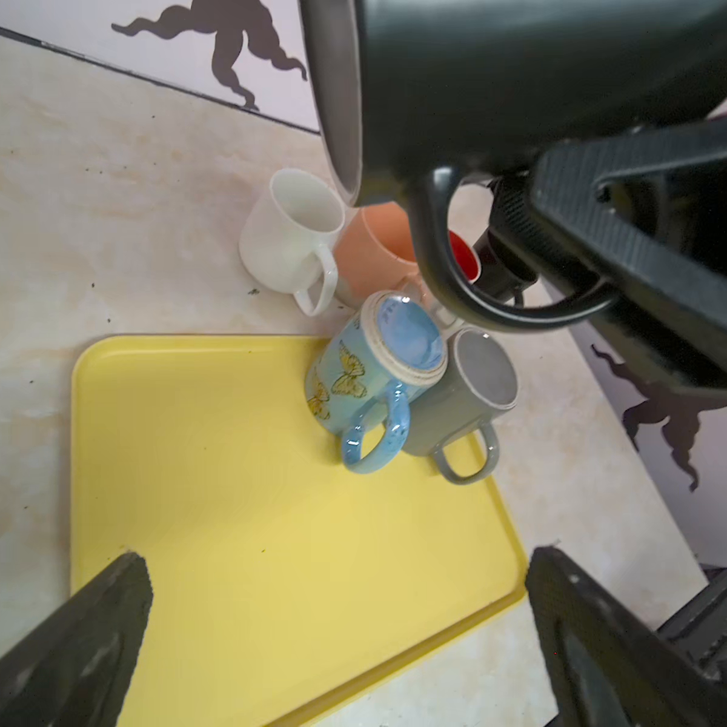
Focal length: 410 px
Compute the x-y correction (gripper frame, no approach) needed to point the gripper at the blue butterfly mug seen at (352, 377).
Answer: right by 0.016 m, down by 0.078 m
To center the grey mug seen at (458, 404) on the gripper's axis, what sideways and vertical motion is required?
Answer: right by 0.106 m, down by 0.107 m
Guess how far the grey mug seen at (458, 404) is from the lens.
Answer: ~0.343 m
